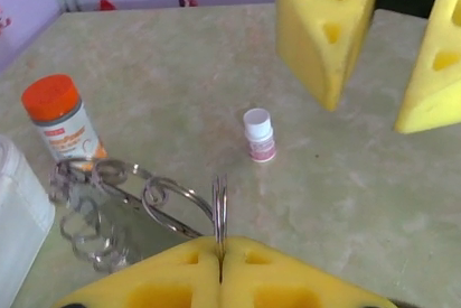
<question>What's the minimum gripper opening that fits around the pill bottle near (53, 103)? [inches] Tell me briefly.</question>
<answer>About 1.8 inches.</answer>
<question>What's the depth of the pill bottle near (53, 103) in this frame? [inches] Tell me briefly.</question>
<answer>16.2 inches, roughly.</answer>
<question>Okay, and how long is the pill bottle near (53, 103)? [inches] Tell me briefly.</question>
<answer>around 3.3 inches</answer>
